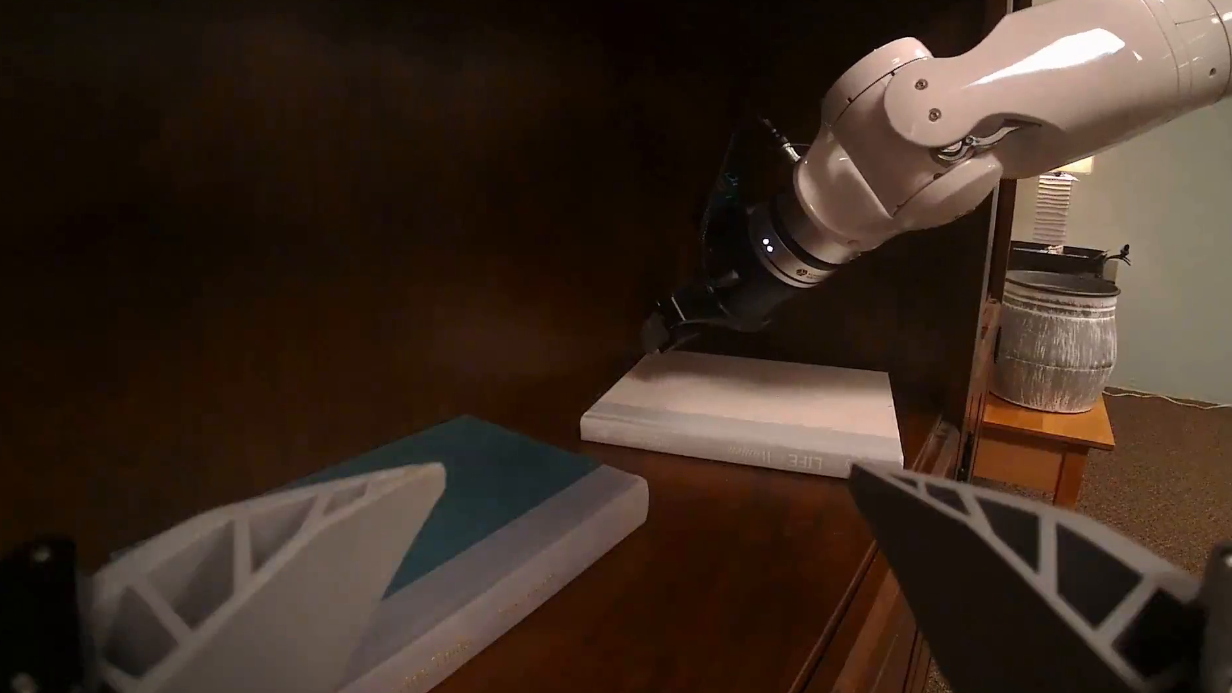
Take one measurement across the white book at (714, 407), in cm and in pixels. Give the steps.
True size ≈ 23.7 cm
Endpoints: (603, 395), (899, 428)
Size in pixels = √((899 - 603)² + (428 - 395)²) = 298 px
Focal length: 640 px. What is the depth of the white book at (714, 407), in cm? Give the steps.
Distance from the camera = focal length · true size / size in pixels = 640 · 23.7 / 298 = 50.9 cm
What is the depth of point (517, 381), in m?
0.512
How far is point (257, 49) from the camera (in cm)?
30.7
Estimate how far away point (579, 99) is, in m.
0.530
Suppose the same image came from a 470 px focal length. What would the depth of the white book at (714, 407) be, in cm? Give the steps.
Distance from the camera = focal length · true size / size in pixels = 470 · 23.7 / 298 = 37.4 cm
